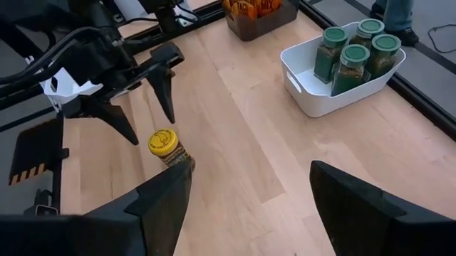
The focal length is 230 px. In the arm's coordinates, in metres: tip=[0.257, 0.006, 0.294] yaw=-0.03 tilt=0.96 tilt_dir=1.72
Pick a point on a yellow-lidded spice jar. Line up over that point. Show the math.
Yellow-lidded spice jar: at (167, 148)
Spot straight below the gripper: (282, 245)
Offset right in the picture ~ -0.157 m
Offset up in the picture ~ 0.127 m
Picture right, in the arm's axes = (cos(yaw), sin(yaw)) = (cos(-0.03), sin(-0.03)) = (1.000, -0.030)
Picture up, in the arm's axes = (-sin(yaw), cos(yaw)) = (0.030, 1.000)
Move = offset right * picture right + offset up * picture up = -0.157 * (1.000, -0.030) + 0.127 * (0.030, 1.000) = (-0.153, 0.132) m
Target = tip + move = (0.257, 0.006) + (-0.153, 0.132) = (0.104, 0.138) m
Length of the move = sqrt((-0.153)**2 + 0.132**2) = 0.202 m
Lined up before moving (within 0.02 m)? 0.202 >= 0.02, so no
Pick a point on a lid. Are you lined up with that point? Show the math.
Lid: at (335, 35)
Spot straight below the gripper: (282, 245)
Offset right in the picture ~ 0.142 m
Offset up in the picture ~ 0.336 m
Picture right, in the arm's axes = (cos(yaw), sin(yaw)) = (cos(-0.03), sin(-0.03)) = (1.000, -0.030)
Picture up, in the arm's axes = (-sin(yaw), cos(yaw)) = (0.030, 1.000)
Move = offset right * picture right + offset up * picture up = 0.142 * (1.000, -0.030) + 0.336 * (0.030, 1.000) = (0.152, 0.332) m
Target = tip + move = (0.257, 0.006) + (0.152, 0.332) = (0.409, 0.338) m
Length of the move = sqrt(0.152**2 + 0.332**2) = 0.365 m
Lined up (within 0.02 m)? 0.365 >= 0.02, so no
